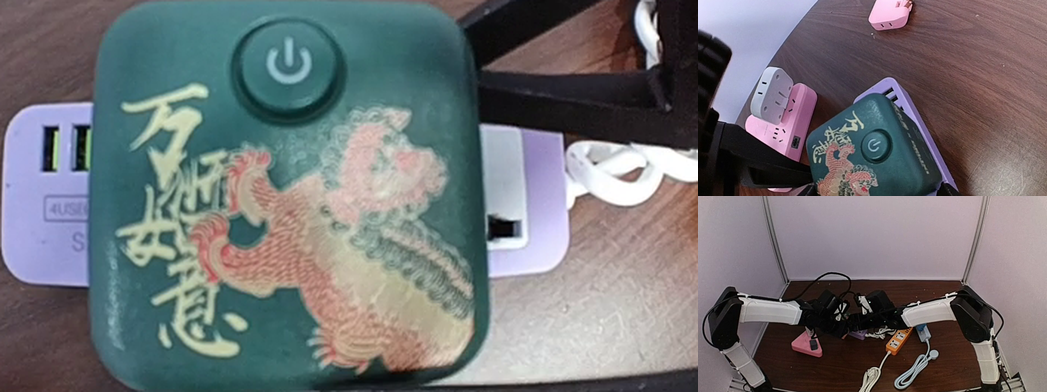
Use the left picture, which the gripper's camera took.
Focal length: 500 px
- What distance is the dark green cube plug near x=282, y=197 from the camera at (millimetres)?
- Approximately 62mm.
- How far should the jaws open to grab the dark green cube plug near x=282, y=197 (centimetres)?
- About 5cm, judging by the image.
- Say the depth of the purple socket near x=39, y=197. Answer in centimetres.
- The purple socket near x=39, y=197 sits about 12cm away.
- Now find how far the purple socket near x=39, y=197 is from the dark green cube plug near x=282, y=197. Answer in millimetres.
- approx 90mm
